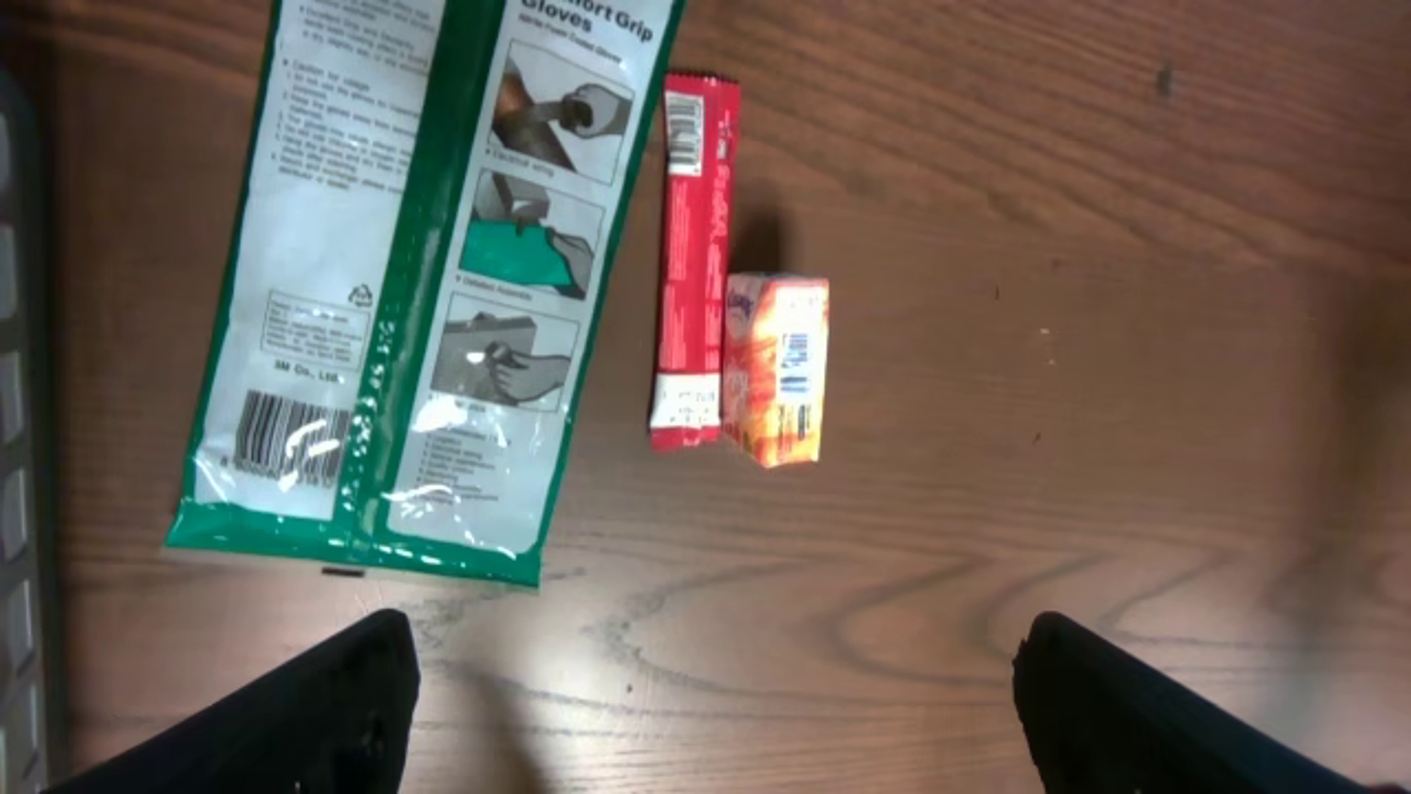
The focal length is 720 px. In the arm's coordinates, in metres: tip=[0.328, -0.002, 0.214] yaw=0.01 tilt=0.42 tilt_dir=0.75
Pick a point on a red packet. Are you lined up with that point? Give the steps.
Red packet: pixel (699, 254)
Spot straight below the gripper: (547, 393)
Error right in the picture ~ 0.066 m
Error up in the picture ~ 0.056 m
Picture right, in the arm's axes = (cos(yaw), sin(yaw)) = (cos(0.01), sin(0.01)) = (1.000, 0.010)
Picture up, in the arm's axes = (-sin(yaw), cos(yaw)) = (-0.010, 1.000)
Move = error right * picture right + error up * picture up = 0.066 * (1.000, 0.010) + 0.056 * (-0.010, 1.000) = (0.065, 0.057) m
New position = tip + move = (0.328, -0.002) + (0.065, 0.057) = (0.393, 0.055) m
Length of the move = sqrt(0.065**2 + 0.057**2) = 0.086 m
Lined up (within 0.02 m)? 0.086 >= 0.02, so no
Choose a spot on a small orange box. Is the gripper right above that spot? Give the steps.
Small orange box: pixel (777, 367)
Spot straight below the gripper: (547, 393)
Error right in the picture ~ 0.084 m
Error up in the picture ~ 0.013 m
Picture right, in the arm's axes = (cos(yaw), sin(yaw)) = (cos(0.01), sin(0.01)) = (1.000, 0.010)
Picture up, in the arm's axes = (-sin(yaw), cos(yaw)) = (-0.010, 1.000)
Move = error right * picture right + error up * picture up = 0.084 * (1.000, 0.010) + 0.013 * (-0.010, 1.000) = (0.084, 0.014) m
New position = tip + move = (0.328, -0.002) + (0.084, 0.014) = (0.412, 0.012) m
Length of the move = sqrt(0.084**2 + 0.014**2) = 0.085 m
Lined up (within 0.02 m)? 0.085 >= 0.02, so no
